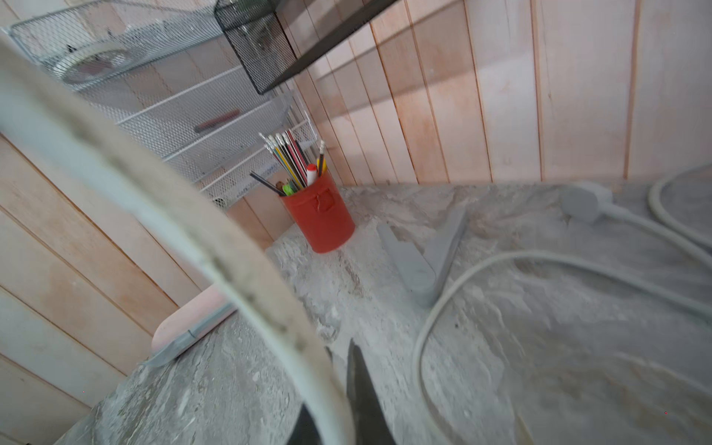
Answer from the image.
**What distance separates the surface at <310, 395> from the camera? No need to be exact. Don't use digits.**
Six centimetres

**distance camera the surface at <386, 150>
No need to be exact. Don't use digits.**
Fifty-two centimetres

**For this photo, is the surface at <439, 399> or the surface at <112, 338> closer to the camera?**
The surface at <439, 399>

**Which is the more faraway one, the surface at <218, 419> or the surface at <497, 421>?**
The surface at <218, 419>

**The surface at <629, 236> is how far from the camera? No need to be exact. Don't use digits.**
Twenty-two centimetres

